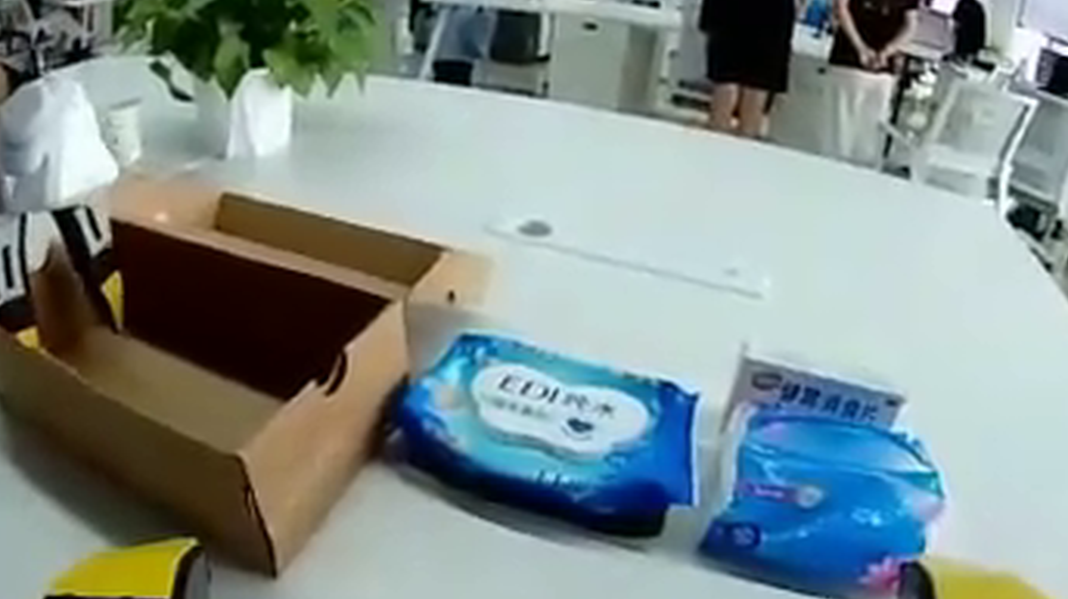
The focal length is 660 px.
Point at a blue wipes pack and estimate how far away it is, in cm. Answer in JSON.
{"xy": [585, 445], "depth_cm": 36.5}
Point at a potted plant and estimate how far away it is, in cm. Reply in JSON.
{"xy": [256, 26], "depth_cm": 74.5}
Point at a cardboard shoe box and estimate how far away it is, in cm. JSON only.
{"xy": [240, 386], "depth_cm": 42.2}
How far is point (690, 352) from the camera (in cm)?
52.8
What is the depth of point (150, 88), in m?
1.229
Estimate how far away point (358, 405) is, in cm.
34.9
